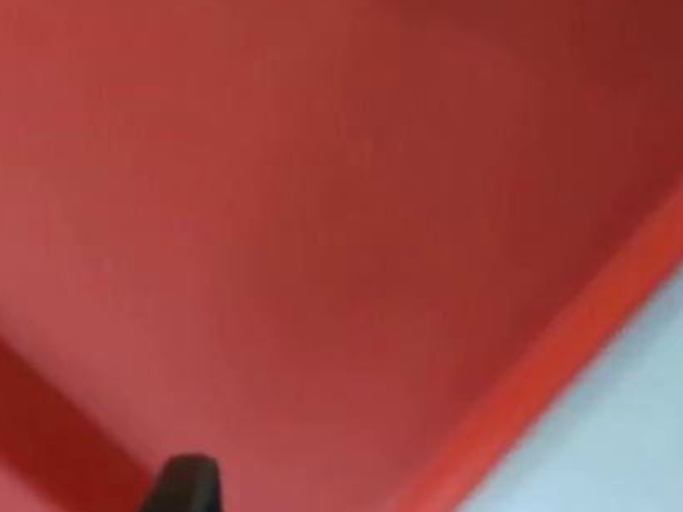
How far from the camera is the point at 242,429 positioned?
0.787 feet

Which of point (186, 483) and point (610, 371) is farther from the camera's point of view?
point (610, 371)

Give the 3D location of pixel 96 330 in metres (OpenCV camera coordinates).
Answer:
(-0.060, 0.018, 0.244)

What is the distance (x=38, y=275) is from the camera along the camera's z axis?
9.72 inches

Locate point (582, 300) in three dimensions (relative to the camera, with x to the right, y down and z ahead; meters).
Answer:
(0.054, 0.010, 0.235)

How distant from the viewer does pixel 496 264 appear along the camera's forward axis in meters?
0.239

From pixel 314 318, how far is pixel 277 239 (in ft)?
0.070

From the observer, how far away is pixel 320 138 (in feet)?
0.803

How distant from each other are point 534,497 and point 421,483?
2.5 centimetres

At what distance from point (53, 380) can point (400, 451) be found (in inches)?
3.37

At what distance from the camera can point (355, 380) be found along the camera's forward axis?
0.239 metres

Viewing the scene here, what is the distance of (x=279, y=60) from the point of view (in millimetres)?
247

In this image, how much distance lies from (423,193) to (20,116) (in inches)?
4.05

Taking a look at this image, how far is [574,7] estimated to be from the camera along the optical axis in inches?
9.57

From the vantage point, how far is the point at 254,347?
241mm

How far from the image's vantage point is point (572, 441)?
0.776 feet

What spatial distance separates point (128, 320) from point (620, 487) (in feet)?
0.395

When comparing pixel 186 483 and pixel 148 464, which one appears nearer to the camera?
pixel 186 483

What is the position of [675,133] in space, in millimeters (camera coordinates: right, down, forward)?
(76, -28, 239)

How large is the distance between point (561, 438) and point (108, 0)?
6.01 inches
